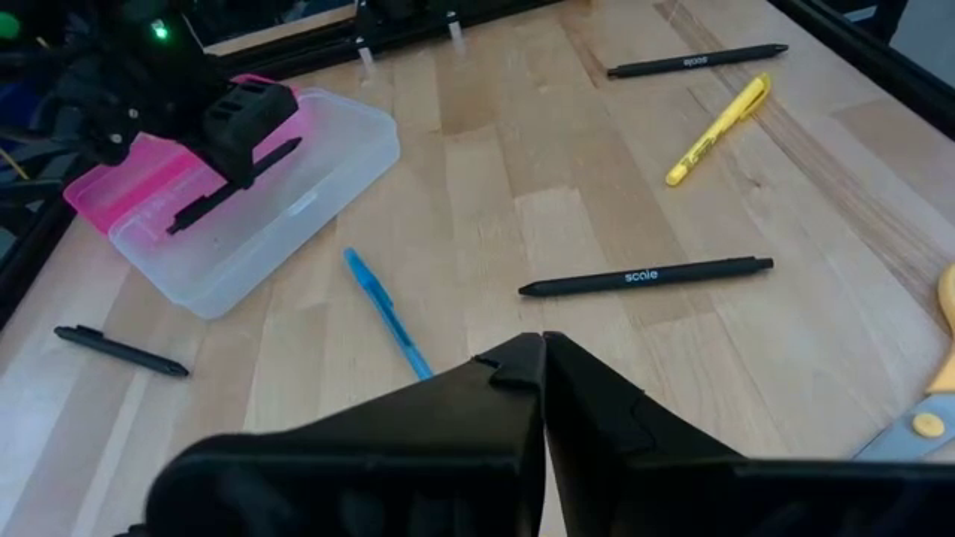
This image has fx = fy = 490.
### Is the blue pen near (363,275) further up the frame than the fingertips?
Yes.

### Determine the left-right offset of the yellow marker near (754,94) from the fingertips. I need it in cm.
The lateral shift required before the jaws line up with the yellow marker near (754,94) is 19.3 centimetres right.

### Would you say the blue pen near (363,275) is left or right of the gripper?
In this image, the blue pen near (363,275) sits on the gripper's left.

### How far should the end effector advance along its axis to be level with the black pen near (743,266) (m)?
The forward offset of the black pen near (743,266) from the gripper's fingertips along the gripper's pointing direction is 0.165 metres.

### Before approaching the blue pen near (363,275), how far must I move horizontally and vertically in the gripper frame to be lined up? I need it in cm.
The in-plane displacement from the gripper axis to the blue pen near (363,275) amounts to 9.3 centimetres left and 6.0 centimetres down.

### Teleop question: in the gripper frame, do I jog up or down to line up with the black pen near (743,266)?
In the gripper's own frame, pointing straight at the black pen near (743,266) requires the gripper to move down.

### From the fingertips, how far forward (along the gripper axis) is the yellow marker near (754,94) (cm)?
For the fingertips to be even with the yellow marker near (754,94), the arm must advance 28.9 centimetres.

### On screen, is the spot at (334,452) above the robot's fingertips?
No.

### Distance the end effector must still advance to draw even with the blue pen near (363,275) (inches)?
Ignoring sideways offset, the blue pen near (363,275) is ahead of the fingertips along the approach axis by 8.6 inches.

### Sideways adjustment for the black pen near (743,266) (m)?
The sideways correction needed to align the end effector with the black pen near (743,266) is 0.139 metres right.

